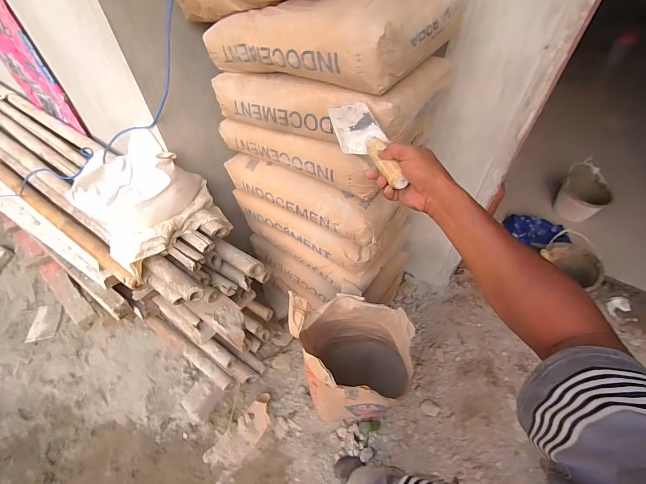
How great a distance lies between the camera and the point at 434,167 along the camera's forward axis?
0.40 m

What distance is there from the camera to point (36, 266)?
1639mm

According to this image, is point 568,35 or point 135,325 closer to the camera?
point 568,35

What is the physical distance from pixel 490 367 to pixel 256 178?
1.23 metres

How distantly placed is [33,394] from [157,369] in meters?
0.60

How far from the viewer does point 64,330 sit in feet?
5.37

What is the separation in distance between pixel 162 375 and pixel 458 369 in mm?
1341

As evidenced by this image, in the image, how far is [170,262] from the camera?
3.159 ft

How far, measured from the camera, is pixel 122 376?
57.35 inches

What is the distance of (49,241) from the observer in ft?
4.51

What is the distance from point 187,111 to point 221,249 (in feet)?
1.55

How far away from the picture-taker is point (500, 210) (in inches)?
92.05

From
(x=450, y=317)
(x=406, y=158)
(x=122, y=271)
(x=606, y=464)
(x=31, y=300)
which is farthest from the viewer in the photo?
(x=31, y=300)

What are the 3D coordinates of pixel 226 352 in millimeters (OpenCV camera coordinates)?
(-354, 408, 1112)

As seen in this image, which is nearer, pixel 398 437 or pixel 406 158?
pixel 406 158

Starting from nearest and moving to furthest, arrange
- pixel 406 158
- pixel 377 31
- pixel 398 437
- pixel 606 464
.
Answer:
pixel 606 464, pixel 406 158, pixel 377 31, pixel 398 437

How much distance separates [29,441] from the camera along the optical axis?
1.30 metres

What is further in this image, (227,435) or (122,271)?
(227,435)

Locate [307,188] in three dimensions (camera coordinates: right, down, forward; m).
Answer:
(-0.044, -0.159, 0.895)

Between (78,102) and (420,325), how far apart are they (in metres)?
1.77

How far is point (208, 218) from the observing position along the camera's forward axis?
0.99m

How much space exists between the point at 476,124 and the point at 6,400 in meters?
2.26

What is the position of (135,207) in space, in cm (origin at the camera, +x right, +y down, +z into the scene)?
(-54.3, -10.1, 87.3)
